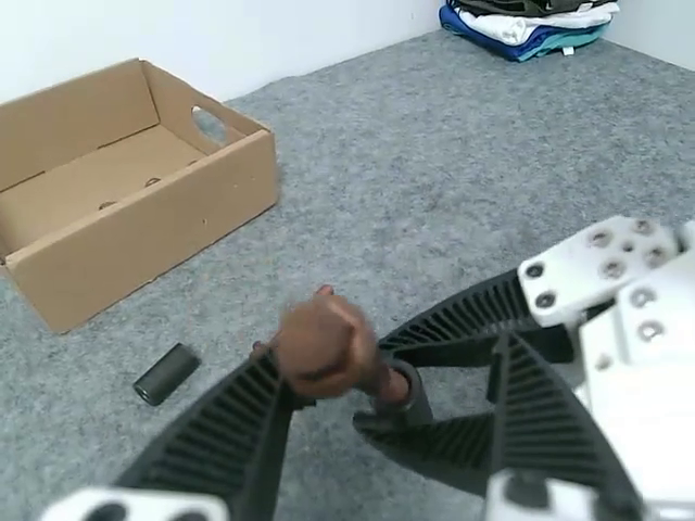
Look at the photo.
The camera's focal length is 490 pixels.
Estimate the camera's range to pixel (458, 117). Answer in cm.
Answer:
50.3
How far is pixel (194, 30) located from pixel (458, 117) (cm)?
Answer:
27.5
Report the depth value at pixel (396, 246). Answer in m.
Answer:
0.370
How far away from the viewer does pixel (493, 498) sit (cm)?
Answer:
7.6
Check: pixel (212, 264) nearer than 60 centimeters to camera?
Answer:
yes
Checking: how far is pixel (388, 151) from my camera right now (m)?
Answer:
0.459
